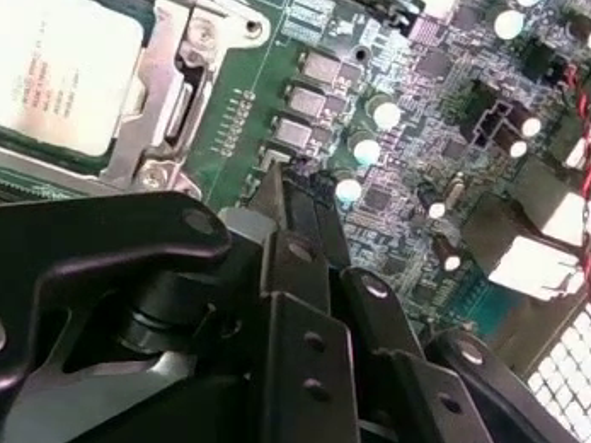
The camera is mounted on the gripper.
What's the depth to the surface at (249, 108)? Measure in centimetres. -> Roughly 20.2 centimetres.
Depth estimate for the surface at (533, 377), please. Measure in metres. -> Roughly 0.215 metres.
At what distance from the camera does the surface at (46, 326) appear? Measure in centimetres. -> Roughly 9.3 centimetres.
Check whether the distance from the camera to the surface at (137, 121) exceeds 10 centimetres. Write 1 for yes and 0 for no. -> 1
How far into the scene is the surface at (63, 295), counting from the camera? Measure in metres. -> Roughly 0.088 metres.
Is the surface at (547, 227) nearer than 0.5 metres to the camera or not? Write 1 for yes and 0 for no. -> 1
